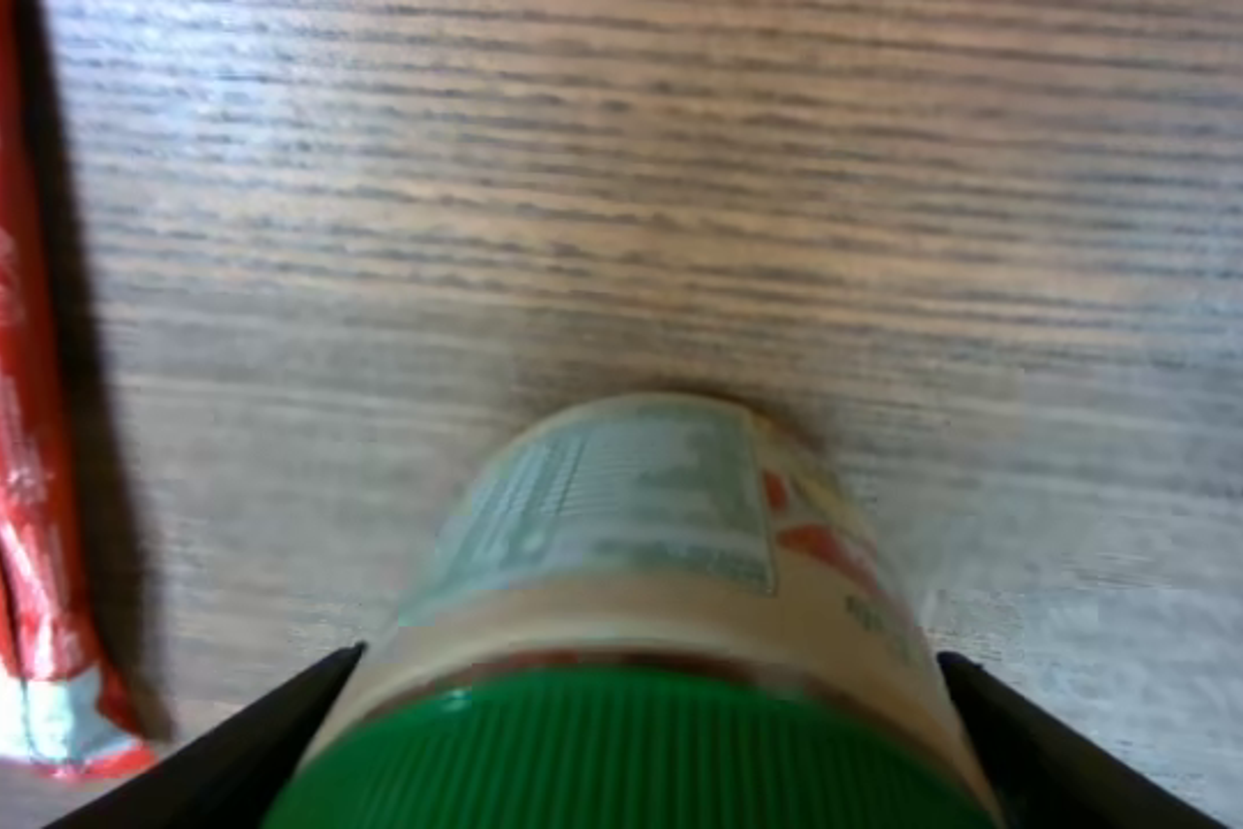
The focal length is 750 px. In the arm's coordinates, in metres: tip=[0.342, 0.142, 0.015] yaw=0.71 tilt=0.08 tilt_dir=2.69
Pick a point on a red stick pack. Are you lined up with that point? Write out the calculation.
Red stick pack: at (3, 394)
Going straight down, the gripper lands at: (654, 565)
Gap right in the image ≈ -0.094 m
Gap up in the image ≈ 0.030 m
Image right, in the arm's axes = (cos(yaw), sin(yaw)) = (cos(0.71), sin(0.71)) = (0.758, 0.652)
Image up, in the arm's axes = (-sin(yaw), cos(yaw)) = (-0.652, 0.758)
Move = gap right · image right + gap up · image up = -0.094 · (0.758, 0.652) + 0.030 · (-0.652, 0.758) = (-0.091, -0.039) m
New position = tip + move = (0.342, 0.142) + (-0.091, -0.039) = (0.251, 0.103) m
Distance to move = √((-0.091)² + (-0.039)²) = 0.099 m
Lined up (within 0.02 m)? 0.099 ≥ 0.02, so no
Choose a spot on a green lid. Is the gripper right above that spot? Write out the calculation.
Green lid: at (634, 756)
Going straight down, the gripper lands at: (654, 565)
Gap right in the image ≈ 0.000 m
Gap up in the image ≈ 0.025 m (measured in the arm's xy plane; from this camera angle, the point appears below the landing spot)
Image right, in the arm's axes = (cos(yaw), sin(yaw)) = (cos(0.71), sin(0.71)) = (0.758, 0.652)
Image up, in the arm's axes = (-sin(yaw), cos(yaw)) = (-0.652, 0.758)
Move = gap right · image right + gap up · image up = 0.000 · (0.758, 0.652) + 0.025 · (-0.652, 0.758) = (-0.016, 0.019) m
New position = tip + move = (0.342, 0.142) + (-0.016, 0.019) = (0.326, 0.161) m
Distance to move = √((-0.016)² + 0.019²) = 0.025 m
Lined up (within 0.02 m)? 0.025 ≥ 0.02, so no
